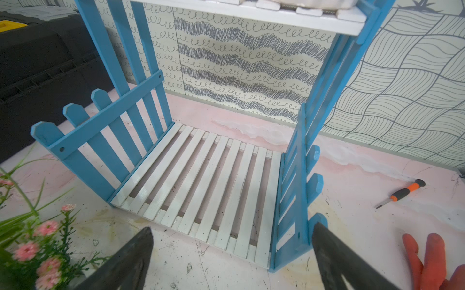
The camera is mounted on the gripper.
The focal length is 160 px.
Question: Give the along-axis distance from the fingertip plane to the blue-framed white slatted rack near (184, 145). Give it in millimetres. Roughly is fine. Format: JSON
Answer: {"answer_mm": 265}

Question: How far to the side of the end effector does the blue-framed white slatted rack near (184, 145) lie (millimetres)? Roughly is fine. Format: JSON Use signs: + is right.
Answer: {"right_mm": -105}

